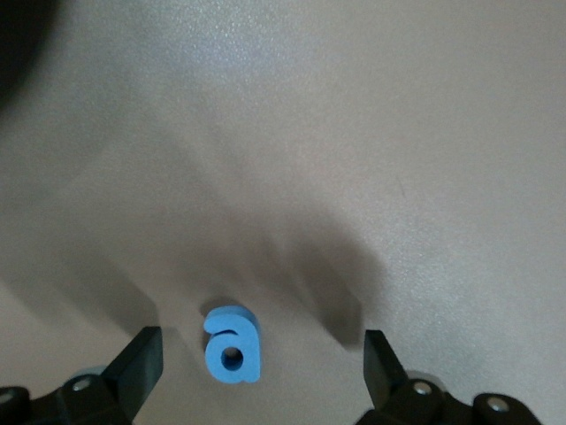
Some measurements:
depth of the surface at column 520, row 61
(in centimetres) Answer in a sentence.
It's roughly 13.4cm from the lens.

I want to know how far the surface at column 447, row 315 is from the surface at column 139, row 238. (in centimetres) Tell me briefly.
Roughly 13.9cm.

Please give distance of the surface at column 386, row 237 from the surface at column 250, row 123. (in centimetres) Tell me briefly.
approx 7.4cm

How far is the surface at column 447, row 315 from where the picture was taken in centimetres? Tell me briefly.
15.2cm, roughly.

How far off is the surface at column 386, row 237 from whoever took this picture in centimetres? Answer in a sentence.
The surface at column 386, row 237 sits about 14.5cm away.

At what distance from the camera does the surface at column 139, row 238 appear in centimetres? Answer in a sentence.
The surface at column 139, row 238 sits about 14.5cm away.

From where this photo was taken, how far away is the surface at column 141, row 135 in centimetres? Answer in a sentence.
The surface at column 141, row 135 sits about 13.7cm away.

